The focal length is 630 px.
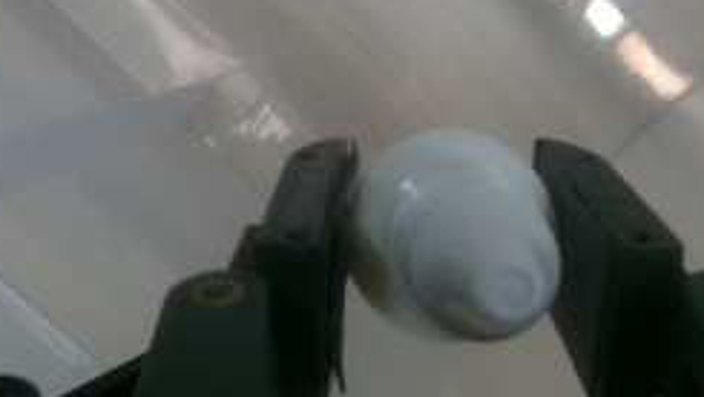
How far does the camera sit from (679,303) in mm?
69

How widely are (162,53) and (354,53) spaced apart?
0.173 ft

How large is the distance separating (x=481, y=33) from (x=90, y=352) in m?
0.151

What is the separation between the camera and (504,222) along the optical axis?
0.075 m

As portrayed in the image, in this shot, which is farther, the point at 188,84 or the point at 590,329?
the point at 188,84

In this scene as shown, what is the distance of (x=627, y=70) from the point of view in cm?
16.2

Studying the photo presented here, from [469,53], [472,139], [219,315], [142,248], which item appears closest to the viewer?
[219,315]

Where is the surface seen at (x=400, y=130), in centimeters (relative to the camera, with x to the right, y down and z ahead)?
(1.4, -1.9, 17.2)

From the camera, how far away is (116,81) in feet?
0.570

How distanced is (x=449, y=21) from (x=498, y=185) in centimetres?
9.1

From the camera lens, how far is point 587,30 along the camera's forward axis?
0.159 meters

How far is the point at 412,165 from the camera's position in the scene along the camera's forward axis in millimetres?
89

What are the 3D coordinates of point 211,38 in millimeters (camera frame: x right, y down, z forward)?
(-38, -43, 168)

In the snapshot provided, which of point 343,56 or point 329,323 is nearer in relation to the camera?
point 329,323

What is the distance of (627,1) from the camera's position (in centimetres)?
15.6

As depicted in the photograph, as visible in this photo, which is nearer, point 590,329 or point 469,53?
point 590,329

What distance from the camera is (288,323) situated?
0.076 meters

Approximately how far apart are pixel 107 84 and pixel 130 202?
3.4cm

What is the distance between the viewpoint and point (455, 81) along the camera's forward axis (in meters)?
0.166

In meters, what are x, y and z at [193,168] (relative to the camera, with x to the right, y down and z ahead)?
(-0.045, -0.009, 0.179)

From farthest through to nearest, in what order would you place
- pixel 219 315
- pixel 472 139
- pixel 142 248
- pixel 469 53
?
pixel 142 248
pixel 469 53
pixel 472 139
pixel 219 315

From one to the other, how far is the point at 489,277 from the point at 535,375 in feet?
0.437

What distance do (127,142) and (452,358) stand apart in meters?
0.114
